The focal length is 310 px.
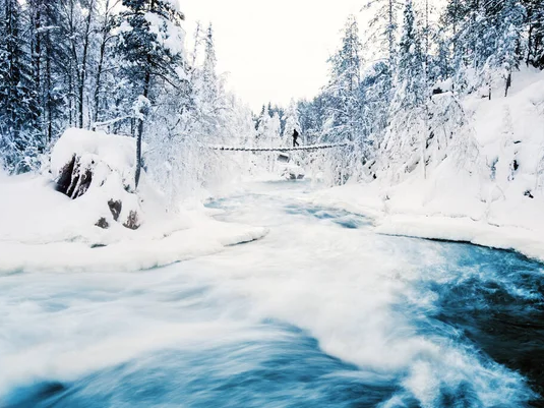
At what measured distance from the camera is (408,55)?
18201 millimetres

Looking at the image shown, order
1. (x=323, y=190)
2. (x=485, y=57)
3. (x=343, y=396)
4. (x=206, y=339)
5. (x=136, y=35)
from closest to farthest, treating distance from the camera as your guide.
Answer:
1. (x=343, y=396)
2. (x=206, y=339)
3. (x=136, y=35)
4. (x=485, y=57)
5. (x=323, y=190)

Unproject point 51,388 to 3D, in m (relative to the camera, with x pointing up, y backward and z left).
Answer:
(-2.27, -3.87, 2.72)

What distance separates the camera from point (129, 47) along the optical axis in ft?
31.8

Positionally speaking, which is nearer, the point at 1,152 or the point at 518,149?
the point at 518,149

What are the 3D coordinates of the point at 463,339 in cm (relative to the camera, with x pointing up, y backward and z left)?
(-219, -487, -311)

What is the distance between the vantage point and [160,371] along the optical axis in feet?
13.8

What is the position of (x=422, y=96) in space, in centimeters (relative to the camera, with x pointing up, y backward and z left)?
(650, -1811, -908)

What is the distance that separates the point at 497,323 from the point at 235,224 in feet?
32.3

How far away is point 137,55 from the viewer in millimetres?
9735

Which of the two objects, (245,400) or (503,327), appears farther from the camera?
(503,327)

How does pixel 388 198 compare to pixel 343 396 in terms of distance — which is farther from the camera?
pixel 388 198

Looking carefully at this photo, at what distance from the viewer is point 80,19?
52.0ft

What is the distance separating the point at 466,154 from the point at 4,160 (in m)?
22.6

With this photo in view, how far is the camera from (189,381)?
13.5 ft

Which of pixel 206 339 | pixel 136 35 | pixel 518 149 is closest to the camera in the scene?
pixel 206 339

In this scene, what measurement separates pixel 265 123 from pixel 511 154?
198 ft

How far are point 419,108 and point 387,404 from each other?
16.5m

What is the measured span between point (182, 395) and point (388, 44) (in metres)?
25.5

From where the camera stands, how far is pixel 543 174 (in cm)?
934

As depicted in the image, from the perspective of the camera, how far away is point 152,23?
9.43 meters

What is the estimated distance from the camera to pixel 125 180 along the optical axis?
33.7 ft

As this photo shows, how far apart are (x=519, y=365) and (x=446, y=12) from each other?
32.5 meters
